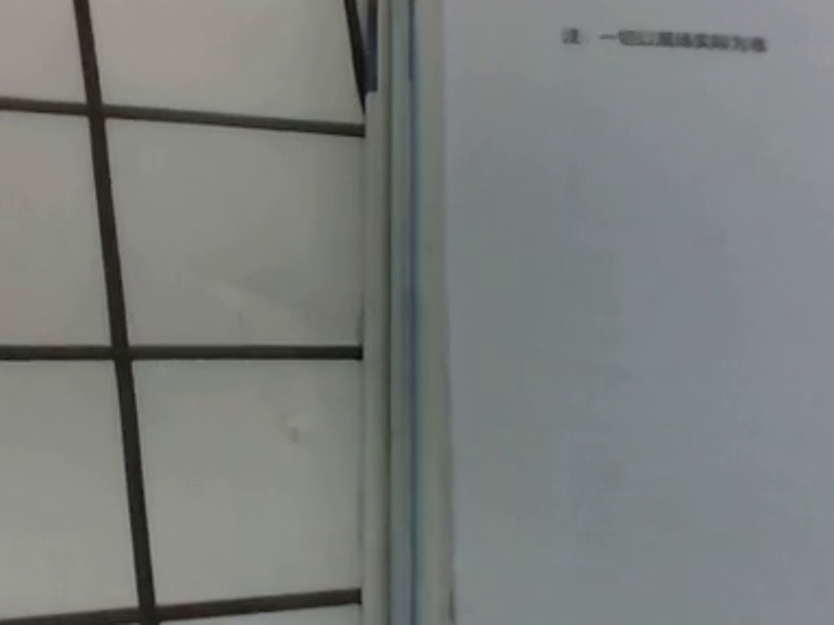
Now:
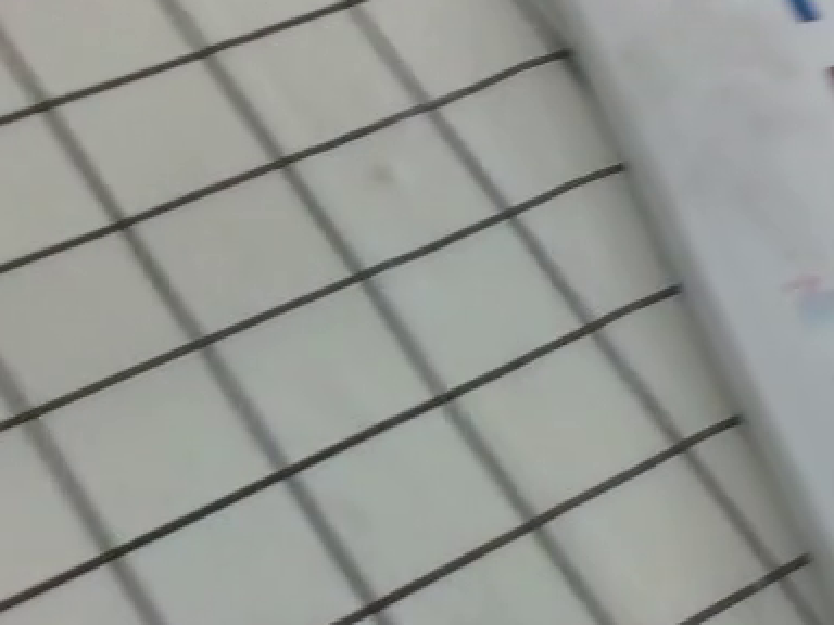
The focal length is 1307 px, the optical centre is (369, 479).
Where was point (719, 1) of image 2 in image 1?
out of view
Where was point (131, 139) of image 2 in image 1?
out of view
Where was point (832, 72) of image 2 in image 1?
out of view
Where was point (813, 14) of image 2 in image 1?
out of view
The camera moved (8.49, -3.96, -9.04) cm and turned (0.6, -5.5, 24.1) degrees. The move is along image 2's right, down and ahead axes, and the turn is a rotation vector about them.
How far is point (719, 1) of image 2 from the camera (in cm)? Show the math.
Match in image 1: out of view, so can't triangulate
Estimated depth ≈ 44.6 cm
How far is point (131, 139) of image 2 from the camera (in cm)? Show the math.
Match in image 1: out of view, so can't triangulate
Estimated depth ≈ 38.9 cm
